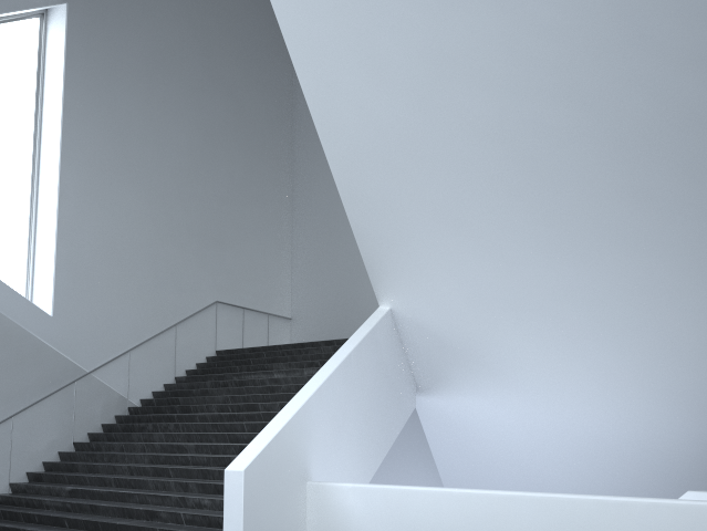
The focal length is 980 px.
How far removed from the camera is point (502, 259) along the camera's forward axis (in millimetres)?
13036

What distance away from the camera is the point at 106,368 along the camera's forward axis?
18127 millimetres

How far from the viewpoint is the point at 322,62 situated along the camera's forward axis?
1228cm

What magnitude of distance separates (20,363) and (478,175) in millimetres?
8636

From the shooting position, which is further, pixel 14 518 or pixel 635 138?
pixel 14 518

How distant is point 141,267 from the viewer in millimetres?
19322

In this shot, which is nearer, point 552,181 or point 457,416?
point 552,181

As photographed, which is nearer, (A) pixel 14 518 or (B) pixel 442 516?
(B) pixel 442 516

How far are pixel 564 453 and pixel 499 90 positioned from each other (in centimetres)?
712

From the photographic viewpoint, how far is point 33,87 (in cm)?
1784

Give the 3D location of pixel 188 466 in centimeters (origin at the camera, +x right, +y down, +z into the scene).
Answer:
(-246, 299, 1442)

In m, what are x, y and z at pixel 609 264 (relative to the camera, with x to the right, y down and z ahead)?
(3.01, 0.00, 11.89)

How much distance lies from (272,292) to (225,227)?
8.13 feet

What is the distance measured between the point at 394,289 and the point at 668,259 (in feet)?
16.2

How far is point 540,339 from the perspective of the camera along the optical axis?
1386cm

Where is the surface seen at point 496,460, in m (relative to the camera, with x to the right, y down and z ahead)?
(2.49, 3.43, 17.40)

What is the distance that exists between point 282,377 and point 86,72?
22.5 ft

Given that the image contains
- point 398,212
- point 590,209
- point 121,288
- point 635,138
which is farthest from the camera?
point 121,288

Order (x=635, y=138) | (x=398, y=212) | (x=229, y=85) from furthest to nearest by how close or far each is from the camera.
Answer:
1. (x=229, y=85)
2. (x=398, y=212)
3. (x=635, y=138)

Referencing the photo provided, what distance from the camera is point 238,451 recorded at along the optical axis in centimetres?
1424

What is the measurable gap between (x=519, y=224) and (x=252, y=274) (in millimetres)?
11762

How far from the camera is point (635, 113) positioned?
10.0 meters

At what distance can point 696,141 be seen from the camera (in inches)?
387
